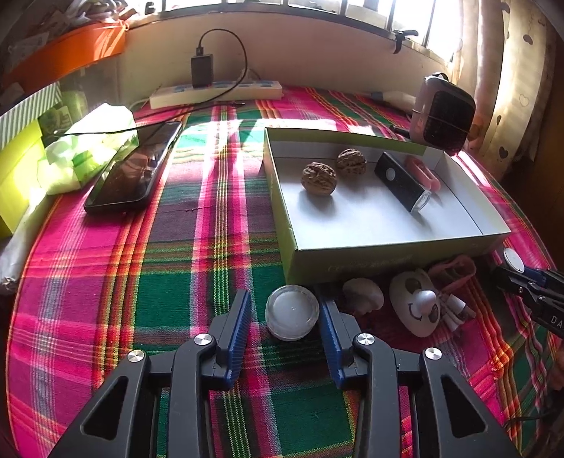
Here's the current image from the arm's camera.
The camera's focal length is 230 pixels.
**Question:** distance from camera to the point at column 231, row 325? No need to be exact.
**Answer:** 9 centimetres

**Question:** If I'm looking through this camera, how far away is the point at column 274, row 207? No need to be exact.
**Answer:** 16 centimetres

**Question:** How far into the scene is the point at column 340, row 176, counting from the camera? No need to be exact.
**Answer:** 22 centimetres

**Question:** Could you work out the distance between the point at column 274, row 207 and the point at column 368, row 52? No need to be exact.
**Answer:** 56 centimetres

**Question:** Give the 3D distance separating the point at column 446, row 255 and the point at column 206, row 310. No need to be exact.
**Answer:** 17 centimetres

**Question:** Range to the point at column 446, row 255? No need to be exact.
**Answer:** 14 centimetres

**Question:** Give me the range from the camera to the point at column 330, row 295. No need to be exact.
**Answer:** 11 centimetres

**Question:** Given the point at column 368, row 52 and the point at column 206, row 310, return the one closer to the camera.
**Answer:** the point at column 206, row 310

